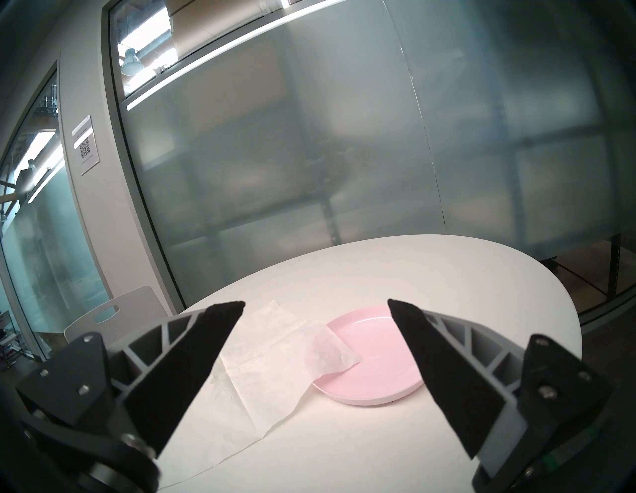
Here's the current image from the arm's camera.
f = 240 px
Measured from the camera, the closer of the plate at (375, 354) and the surface at (264, 228) is the plate at (375, 354).
A string stretched from the surface at (354, 106) to the plate at (375, 354) would measure 0.873 m.
The surface at (313, 240) lies at roughly 1.057 m from the camera.
The real-world distance between the surface at (313, 240) and the surface at (389, 125) is approximately 0.546 m.
The estimated distance from the surface at (156, 282) to the surface at (264, 228) is 0.704 m.
Between the surface at (86, 198) and the surface at (173, 58), the distance is 0.930 m.
From the look of it, the surface at (86, 198) is 1.199 m from the camera.
